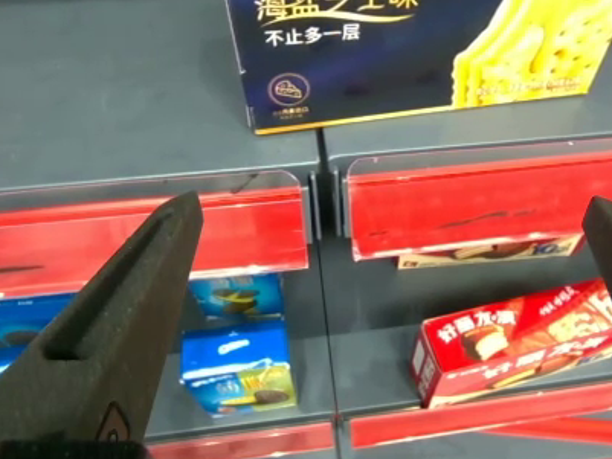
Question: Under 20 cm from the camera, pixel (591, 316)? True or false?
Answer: false

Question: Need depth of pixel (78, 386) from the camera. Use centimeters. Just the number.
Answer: 7.5

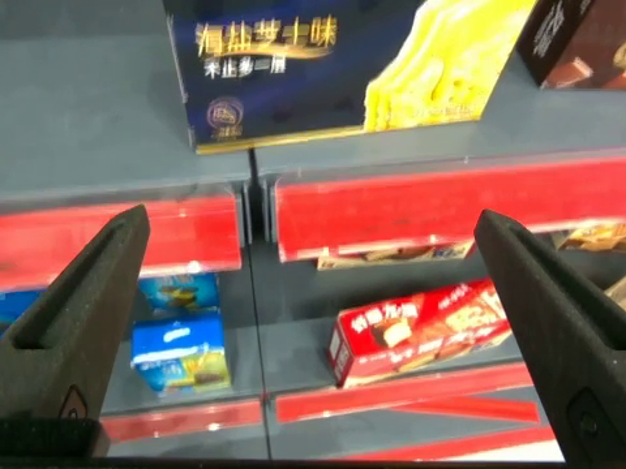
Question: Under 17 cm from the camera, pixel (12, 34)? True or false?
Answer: false

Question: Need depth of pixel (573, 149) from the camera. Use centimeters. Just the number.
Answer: 24.4

